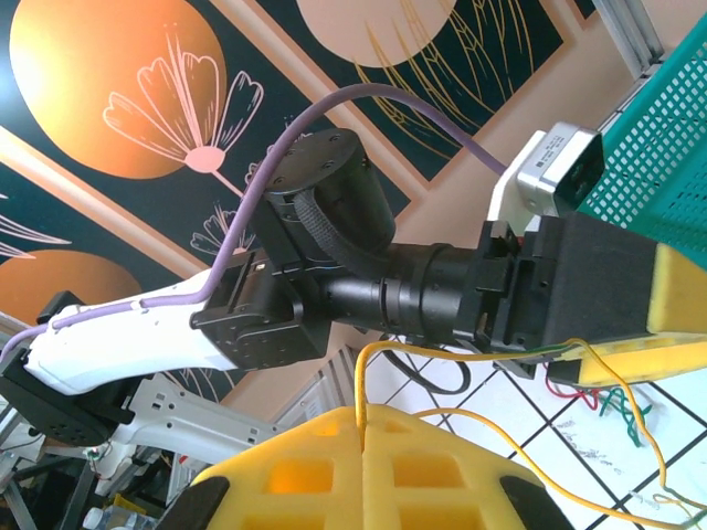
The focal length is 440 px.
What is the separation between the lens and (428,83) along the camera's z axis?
67.9 cm

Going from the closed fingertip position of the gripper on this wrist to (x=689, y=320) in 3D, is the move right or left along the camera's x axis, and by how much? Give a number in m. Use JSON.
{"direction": "right", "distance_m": 0.119}

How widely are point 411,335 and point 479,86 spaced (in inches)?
23.09

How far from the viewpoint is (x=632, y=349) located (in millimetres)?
176

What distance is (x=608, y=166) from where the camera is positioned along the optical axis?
50.5 cm

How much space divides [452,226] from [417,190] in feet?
0.306

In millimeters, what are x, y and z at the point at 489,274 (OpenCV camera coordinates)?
(61, 2, 194)

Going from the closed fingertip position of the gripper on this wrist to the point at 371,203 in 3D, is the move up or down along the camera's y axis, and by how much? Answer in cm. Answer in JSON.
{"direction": "up", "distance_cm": 6.8}

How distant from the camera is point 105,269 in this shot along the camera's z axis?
2.255ft

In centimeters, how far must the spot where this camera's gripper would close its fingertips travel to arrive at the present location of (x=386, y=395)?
61.2

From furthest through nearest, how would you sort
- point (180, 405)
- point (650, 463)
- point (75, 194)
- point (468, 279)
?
point (75, 194)
point (180, 405)
point (650, 463)
point (468, 279)

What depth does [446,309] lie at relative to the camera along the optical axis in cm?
22.3

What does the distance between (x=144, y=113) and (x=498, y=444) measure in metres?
0.631

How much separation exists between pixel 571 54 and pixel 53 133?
0.795 m

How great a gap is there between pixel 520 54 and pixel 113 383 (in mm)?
726

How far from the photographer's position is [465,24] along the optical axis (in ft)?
2.149

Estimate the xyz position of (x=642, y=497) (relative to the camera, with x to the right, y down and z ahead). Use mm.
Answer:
(249, 196, 372)

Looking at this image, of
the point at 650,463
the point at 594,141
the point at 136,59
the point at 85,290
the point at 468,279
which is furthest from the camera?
the point at 85,290

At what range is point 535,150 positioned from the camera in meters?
0.237

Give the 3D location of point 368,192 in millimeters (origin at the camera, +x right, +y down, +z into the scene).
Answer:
(8, -39, 219)

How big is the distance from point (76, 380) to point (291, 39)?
0.508 m

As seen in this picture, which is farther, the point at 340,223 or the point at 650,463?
the point at 650,463

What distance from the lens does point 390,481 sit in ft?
0.209

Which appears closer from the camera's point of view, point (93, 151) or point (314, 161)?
point (314, 161)

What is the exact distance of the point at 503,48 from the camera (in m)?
0.681

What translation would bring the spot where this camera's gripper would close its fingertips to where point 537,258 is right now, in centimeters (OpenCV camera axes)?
(7.8, -3.9, 9.5)

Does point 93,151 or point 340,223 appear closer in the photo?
point 340,223
